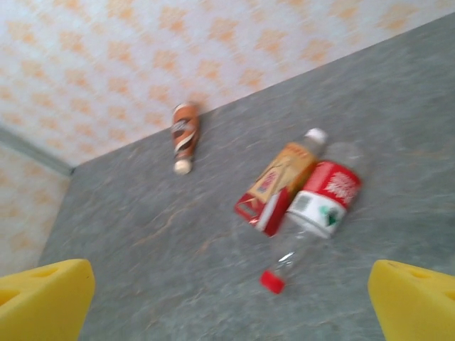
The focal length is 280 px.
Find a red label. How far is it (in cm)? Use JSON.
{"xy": [330, 180], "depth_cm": 37.0}
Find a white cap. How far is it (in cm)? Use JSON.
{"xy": [316, 134], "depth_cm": 43.6}
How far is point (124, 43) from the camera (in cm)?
55.8
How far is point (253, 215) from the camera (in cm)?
39.8
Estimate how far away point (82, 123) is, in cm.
76.5
